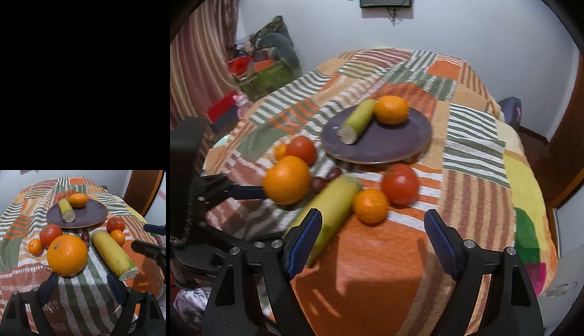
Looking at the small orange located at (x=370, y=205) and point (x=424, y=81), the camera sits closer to the small orange located at (x=370, y=205).
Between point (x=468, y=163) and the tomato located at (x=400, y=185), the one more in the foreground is the tomato located at (x=400, y=185).
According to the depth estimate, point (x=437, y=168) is 220mm from the camera.
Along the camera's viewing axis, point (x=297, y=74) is 1353mm out.
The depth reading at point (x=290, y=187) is 164mm.
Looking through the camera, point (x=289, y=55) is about 1093mm away.
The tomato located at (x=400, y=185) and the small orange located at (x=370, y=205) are 37mm apart.
